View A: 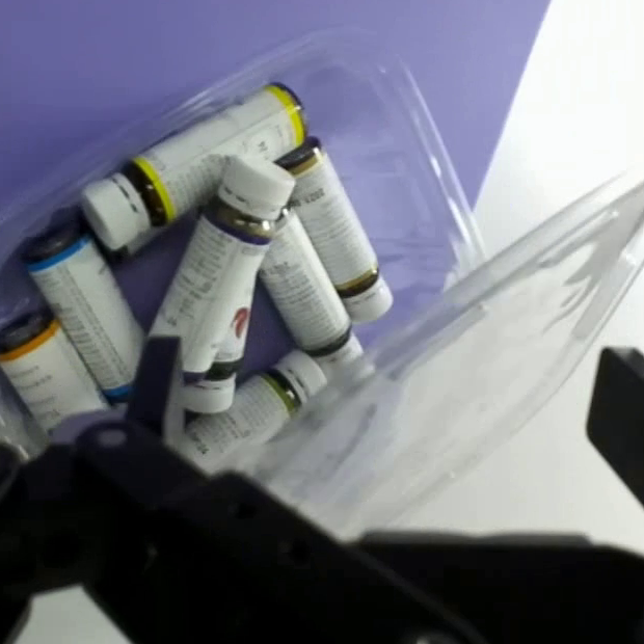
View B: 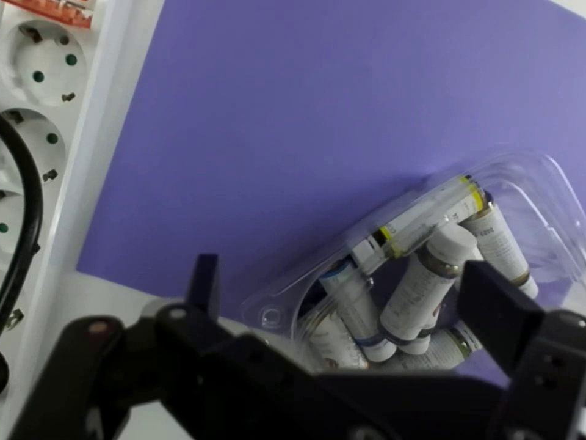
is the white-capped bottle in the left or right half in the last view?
Right
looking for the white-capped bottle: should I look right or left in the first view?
Left
